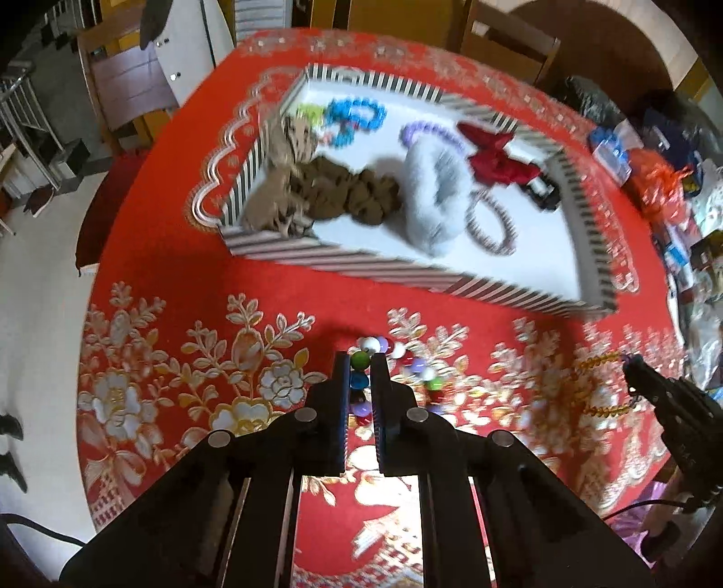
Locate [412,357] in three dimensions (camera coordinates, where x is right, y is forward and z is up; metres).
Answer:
(0.034, 0.170, -0.038)

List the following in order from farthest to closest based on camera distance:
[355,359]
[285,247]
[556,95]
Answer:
[556,95]
[285,247]
[355,359]

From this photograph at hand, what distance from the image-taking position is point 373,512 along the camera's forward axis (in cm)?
13.3

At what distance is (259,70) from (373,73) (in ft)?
0.551

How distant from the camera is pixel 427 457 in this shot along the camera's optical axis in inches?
2.45

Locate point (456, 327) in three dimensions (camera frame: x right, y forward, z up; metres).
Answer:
(0.067, 0.182, -0.022)

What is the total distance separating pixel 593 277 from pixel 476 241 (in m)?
0.144

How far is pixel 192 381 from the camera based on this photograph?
143 millimetres

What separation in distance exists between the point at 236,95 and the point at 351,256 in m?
0.267

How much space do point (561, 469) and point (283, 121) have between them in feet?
1.186

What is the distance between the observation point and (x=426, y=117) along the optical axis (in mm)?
258

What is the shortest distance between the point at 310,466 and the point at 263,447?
0.046ft

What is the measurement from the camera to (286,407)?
0.148 metres

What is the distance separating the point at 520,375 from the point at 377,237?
149mm

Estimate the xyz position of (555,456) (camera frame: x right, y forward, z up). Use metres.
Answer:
(0.163, 0.159, -0.133)

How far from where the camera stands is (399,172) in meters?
0.219

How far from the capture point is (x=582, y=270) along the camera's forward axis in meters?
0.221

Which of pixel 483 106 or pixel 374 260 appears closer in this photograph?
pixel 374 260

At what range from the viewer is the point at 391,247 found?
192 mm

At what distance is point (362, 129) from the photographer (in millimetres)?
232

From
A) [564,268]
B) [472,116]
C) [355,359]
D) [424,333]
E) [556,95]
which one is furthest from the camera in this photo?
[556,95]

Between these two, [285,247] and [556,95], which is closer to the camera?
[285,247]

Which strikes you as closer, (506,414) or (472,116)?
(506,414)
